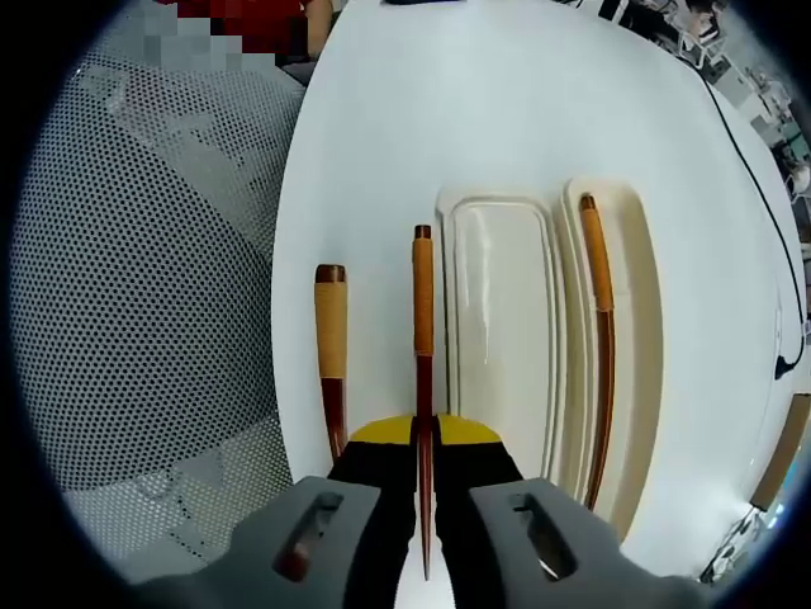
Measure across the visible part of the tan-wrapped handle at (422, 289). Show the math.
Real size ≈ 6.2 cm
Endpoints: (422, 226), (422, 354)
Size in the image = 354 − 226 = 128 px
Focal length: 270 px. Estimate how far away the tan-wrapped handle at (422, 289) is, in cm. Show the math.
Depth = focal length × real size ÷ size in the image = 270 × 6.2 ÷ 128 = 13.1 cm
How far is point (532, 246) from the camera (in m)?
0.128
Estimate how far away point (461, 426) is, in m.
0.095
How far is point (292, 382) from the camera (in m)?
0.131
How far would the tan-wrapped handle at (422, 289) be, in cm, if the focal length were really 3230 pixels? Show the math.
Depth = focal length × real size ÷ size in the image = 3230 × 6.2 ÷ 128 = 156.5 cm
